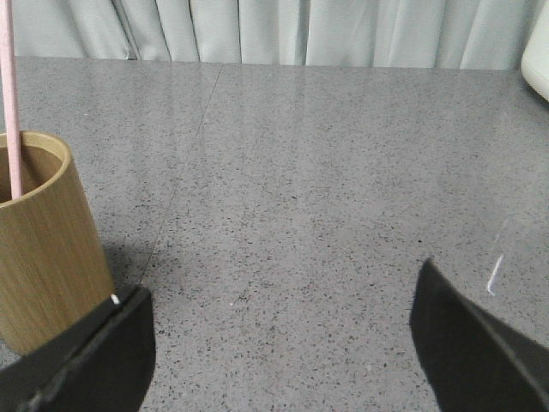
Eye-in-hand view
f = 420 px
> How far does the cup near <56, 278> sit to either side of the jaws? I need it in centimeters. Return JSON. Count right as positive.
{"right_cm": -13.4}
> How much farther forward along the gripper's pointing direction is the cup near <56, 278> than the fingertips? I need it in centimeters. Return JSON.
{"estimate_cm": 12.4}
